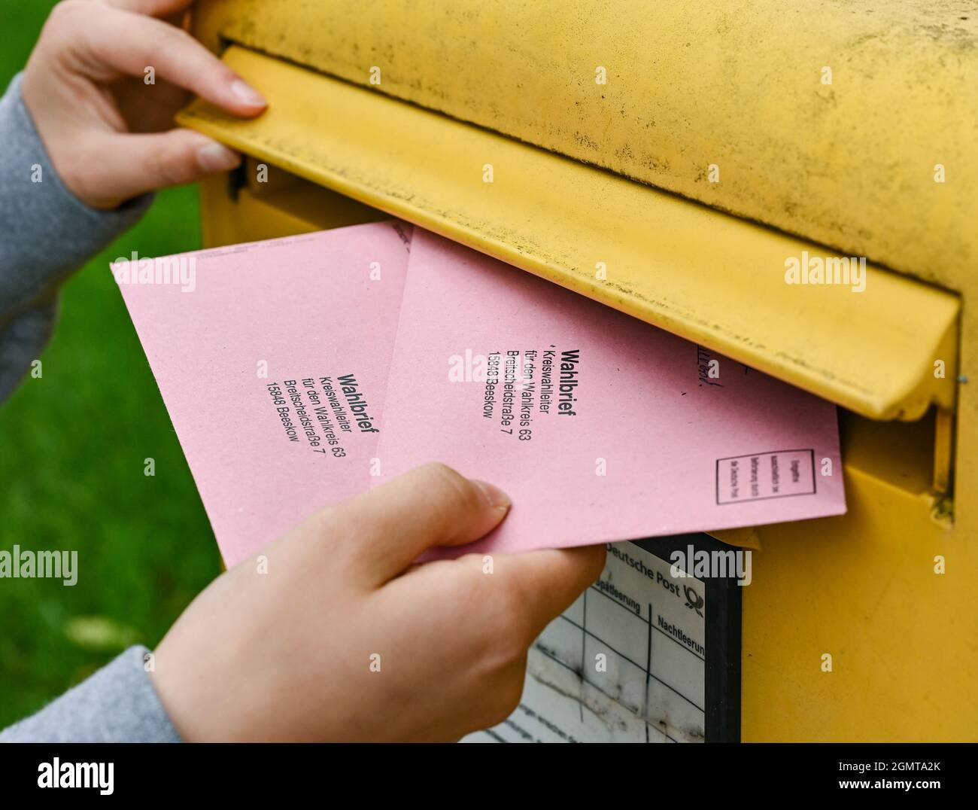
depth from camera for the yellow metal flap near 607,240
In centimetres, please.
Approx. 56.5cm
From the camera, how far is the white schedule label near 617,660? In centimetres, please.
Approx. 63.9cm
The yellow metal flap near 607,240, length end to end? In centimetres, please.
Approx. 27.4cm
